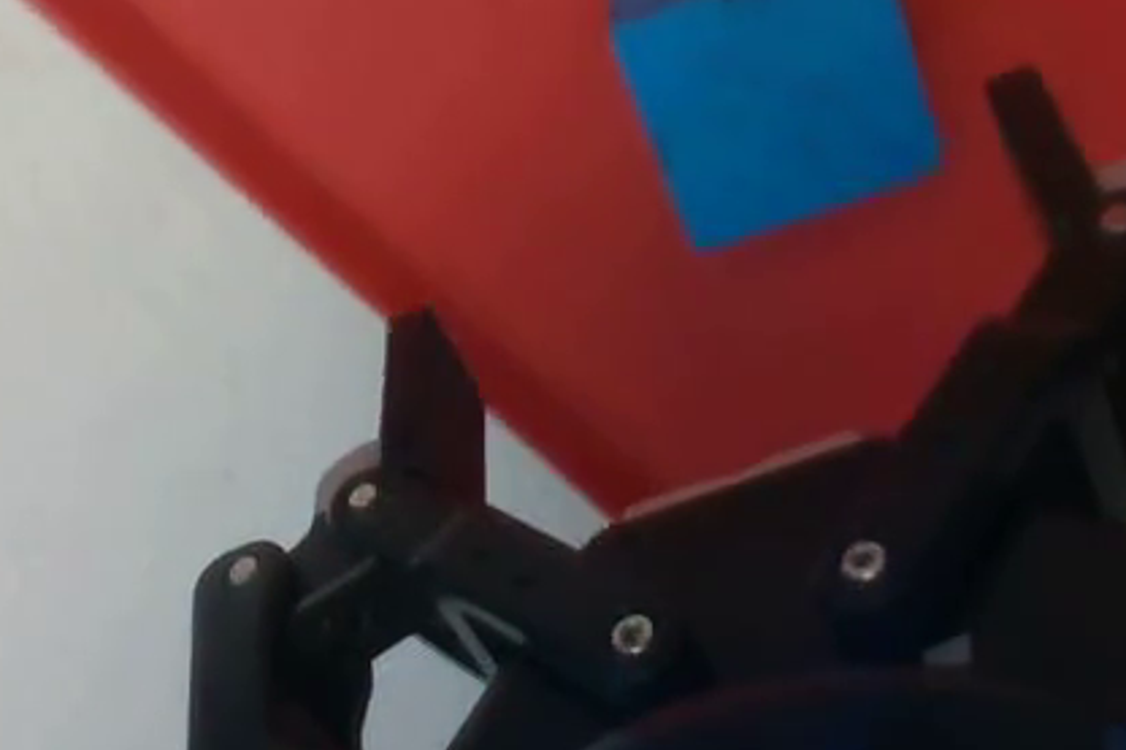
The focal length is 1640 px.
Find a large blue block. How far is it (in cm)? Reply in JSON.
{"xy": [775, 50], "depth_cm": 29.7}
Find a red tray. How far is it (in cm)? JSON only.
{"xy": [290, 14], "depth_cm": 35.3}
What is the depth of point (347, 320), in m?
0.400
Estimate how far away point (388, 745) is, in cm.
48.7
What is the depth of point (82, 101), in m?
0.371
